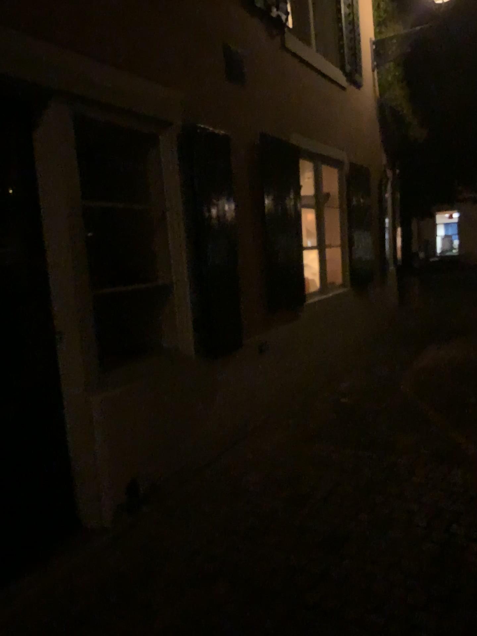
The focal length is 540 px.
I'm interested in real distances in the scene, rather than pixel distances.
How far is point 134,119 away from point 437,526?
2.78 m

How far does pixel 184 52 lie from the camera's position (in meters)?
3.49

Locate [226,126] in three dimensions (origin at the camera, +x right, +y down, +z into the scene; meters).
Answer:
(-0.08, -1.37, 3.97)

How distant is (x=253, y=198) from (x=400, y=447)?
2181 mm

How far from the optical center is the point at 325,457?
359 cm

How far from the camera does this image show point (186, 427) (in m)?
3.44

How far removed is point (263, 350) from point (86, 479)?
195 centimetres

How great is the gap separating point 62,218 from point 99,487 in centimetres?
142

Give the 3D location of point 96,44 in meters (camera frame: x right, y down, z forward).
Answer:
(-0.73, -1.38, 2.79)

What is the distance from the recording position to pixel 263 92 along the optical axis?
459cm

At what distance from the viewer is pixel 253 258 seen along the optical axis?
14.1 feet

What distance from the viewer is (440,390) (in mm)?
4719

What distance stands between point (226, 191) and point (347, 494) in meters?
2.07

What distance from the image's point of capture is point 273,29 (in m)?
4.91

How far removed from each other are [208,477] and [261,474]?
0.33 metres

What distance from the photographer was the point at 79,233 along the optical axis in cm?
278

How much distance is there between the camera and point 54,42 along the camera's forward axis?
255cm

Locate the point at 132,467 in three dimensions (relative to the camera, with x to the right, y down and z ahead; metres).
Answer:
(-0.58, 0.86, 2.95)
